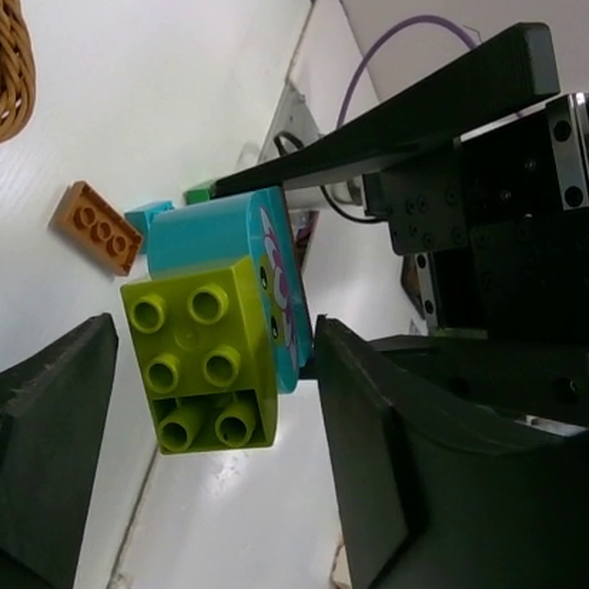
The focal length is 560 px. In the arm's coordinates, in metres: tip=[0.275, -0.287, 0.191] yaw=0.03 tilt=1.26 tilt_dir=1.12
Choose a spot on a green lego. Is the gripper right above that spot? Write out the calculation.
Green lego: pixel (196, 320)
Spot straight below the gripper: (212, 330)
Error right in the image ≈ -0.014 m
Error up in the image ≈ 0.002 m
Image right, in the arm's axes = (cos(yaw), sin(yaw)) = (cos(0.03), sin(0.03)) = (1.000, 0.030)
Image up, in the arm's axes = (-sin(yaw), cos(yaw)) = (-0.030, 1.000)
Move = error right × image right + error up × image up = -0.014 × (1.000, 0.030) + 0.002 × (-0.030, 1.000) = (-0.014, 0.002) m
Goal = tip + move = (0.275, -0.287) + (-0.014, 0.002) = (0.261, -0.285) m
Distance to move = √((-0.014)² + 0.002²) = 0.014 m
Lined up (within 0.02 m)? 0.014 < 0.02, so yes
